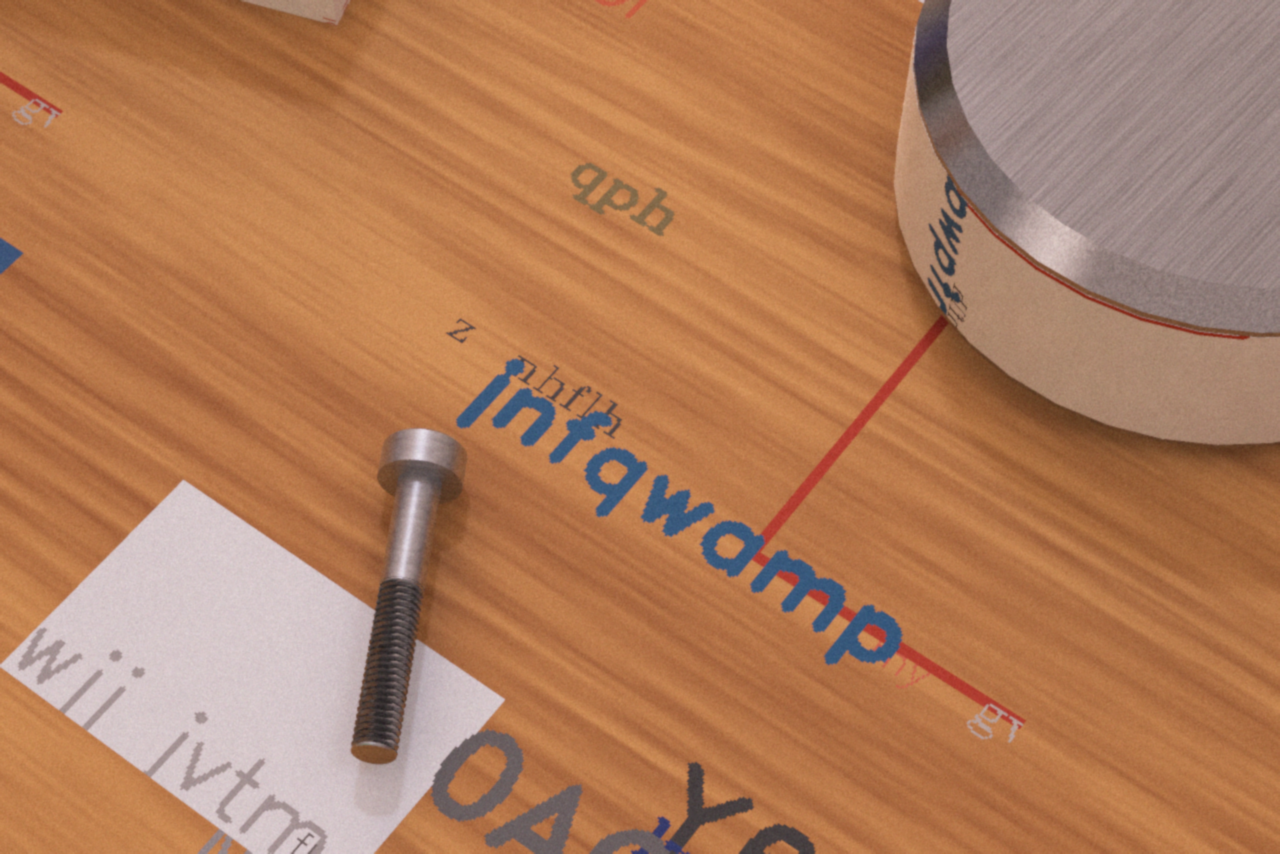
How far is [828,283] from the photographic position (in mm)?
350

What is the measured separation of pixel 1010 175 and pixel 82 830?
14.3cm

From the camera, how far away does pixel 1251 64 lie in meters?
0.327

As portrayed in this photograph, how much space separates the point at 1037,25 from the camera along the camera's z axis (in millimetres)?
331

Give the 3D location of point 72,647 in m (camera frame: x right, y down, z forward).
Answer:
(-0.073, 0.028, 0.318)

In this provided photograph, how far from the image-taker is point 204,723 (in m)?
0.312

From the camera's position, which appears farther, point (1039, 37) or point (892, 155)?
point (892, 155)

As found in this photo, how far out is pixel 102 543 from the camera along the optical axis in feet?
1.069

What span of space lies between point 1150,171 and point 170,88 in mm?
147

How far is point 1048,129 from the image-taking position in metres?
0.321

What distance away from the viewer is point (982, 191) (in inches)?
12.55

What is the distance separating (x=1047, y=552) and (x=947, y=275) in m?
0.040

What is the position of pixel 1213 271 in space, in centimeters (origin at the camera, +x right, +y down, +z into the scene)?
(7.2, -2.0, 30.9)

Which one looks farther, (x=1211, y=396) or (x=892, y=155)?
(x=892, y=155)

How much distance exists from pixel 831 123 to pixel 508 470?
77 millimetres

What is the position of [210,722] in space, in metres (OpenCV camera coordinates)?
(-0.054, 0.037, 0.312)

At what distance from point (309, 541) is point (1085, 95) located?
0.118 metres

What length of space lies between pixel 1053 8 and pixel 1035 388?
0.051 m

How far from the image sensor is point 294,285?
34.9 cm

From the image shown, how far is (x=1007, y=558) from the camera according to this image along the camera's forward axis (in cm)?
32.6
